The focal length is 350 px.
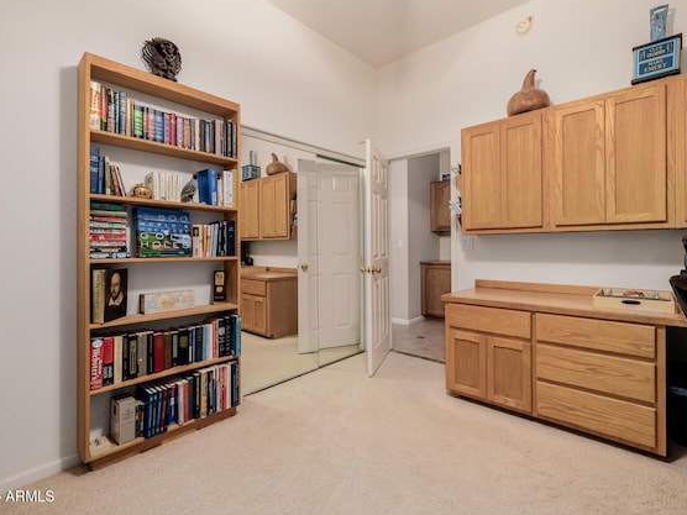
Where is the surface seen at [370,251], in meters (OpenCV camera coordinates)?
(0.25, -0.06, 3.10)

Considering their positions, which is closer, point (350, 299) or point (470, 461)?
point (470, 461)

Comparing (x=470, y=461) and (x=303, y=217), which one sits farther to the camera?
(x=303, y=217)

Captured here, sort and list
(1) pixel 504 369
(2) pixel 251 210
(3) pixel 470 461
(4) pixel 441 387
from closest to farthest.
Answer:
1. (3) pixel 470 461
2. (1) pixel 504 369
3. (4) pixel 441 387
4. (2) pixel 251 210

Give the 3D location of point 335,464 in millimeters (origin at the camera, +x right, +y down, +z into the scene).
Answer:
(-38, 1099, 1839)

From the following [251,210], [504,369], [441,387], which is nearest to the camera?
[504,369]

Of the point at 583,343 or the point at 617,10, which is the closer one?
the point at 583,343

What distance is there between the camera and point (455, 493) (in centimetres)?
159

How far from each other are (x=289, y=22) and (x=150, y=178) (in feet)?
6.42

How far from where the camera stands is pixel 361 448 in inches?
77.7

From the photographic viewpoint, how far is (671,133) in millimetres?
1923

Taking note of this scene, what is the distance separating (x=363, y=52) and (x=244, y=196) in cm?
201

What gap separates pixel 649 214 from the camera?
2016 millimetres

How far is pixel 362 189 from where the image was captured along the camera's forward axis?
3.95 metres

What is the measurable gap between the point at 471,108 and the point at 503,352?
2224mm

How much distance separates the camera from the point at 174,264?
2365 mm

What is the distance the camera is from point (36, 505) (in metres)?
1.66

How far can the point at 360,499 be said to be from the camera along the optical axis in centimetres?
158

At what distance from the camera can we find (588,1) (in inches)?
98.0

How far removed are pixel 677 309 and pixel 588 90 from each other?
1693 mm

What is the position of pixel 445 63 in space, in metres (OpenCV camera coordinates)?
(1.02, -1.92, 3.37)

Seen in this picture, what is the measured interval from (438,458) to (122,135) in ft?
8.09

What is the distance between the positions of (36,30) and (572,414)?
363 centimetres
